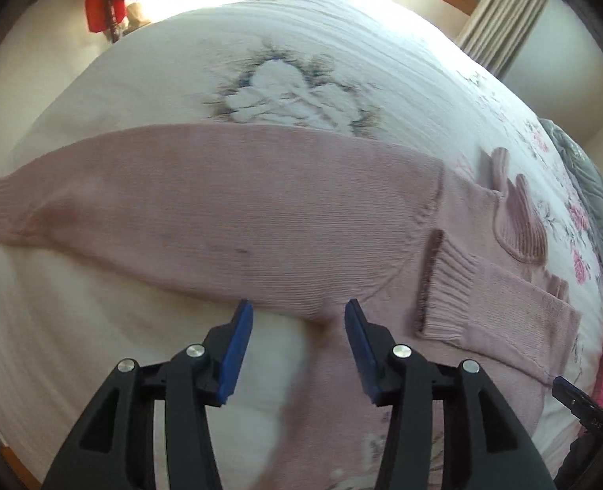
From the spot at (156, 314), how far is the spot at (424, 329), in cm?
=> 20.5 cm or so.
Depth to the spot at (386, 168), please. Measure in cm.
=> Its depth is about 20.3 cm.
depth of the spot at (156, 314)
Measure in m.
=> Maybe 0.138 m.
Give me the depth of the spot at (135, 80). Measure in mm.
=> Estimated at 183 mm.
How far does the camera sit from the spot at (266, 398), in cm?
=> Approximately 13.9 cm.
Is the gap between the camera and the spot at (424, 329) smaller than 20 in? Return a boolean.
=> True
